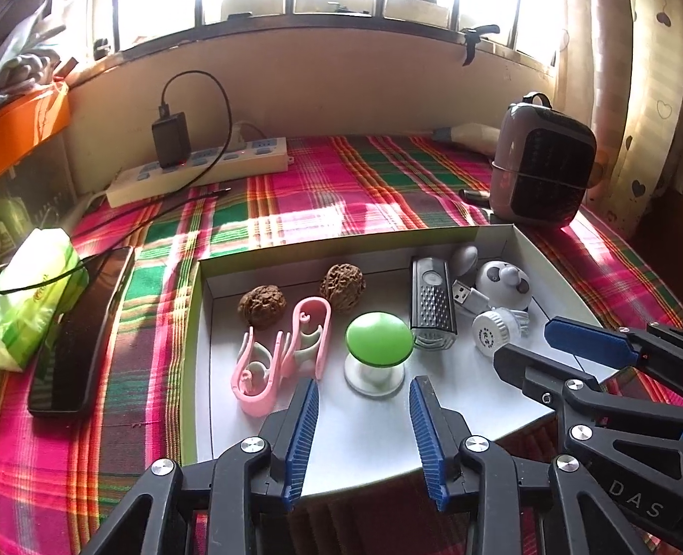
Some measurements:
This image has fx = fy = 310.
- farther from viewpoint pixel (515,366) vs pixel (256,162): pixel (256,162)
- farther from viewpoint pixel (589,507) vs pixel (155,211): pixel (155,211)
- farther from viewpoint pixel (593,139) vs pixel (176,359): pixel (593,139)
